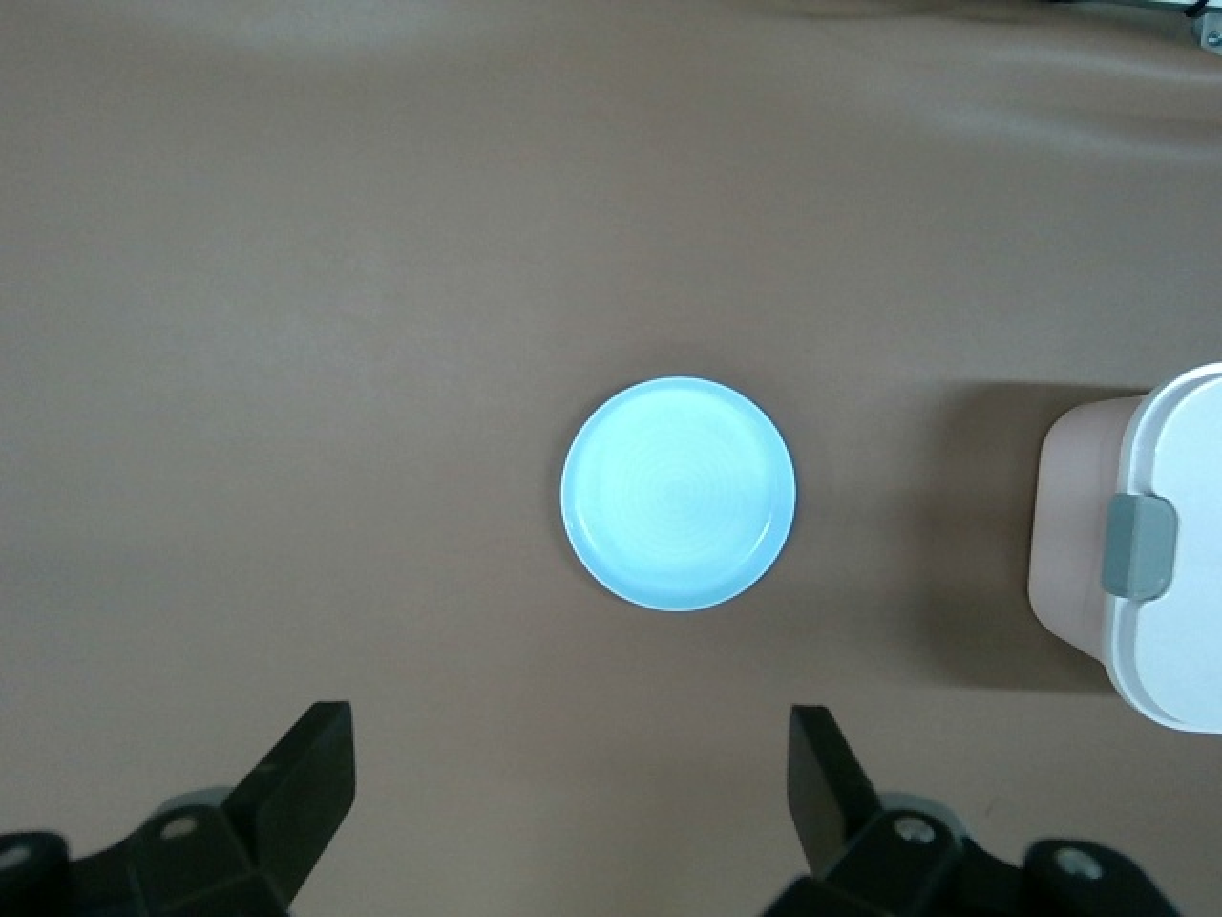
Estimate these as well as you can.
Q1. How much is the width of the blue plate?
A1. roughly 18.7 cm

Q2. How far does the white box @ column 1175, row 574 sit from the blue plate @ column 678, row 493?
A2. roughly 33.5 cm

Q3. The white box and the blue plate: which is further from the camera?
A3. the blue plate

